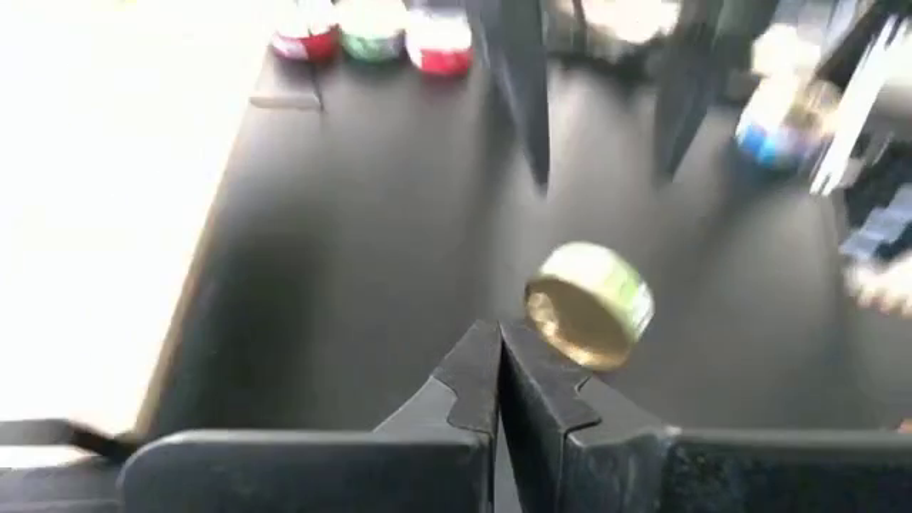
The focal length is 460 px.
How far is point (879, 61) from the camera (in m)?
0.477
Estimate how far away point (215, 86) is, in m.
0.293
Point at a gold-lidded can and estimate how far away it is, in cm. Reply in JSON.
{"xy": [590, 307], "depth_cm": 30.5}
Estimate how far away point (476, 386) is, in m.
0.070
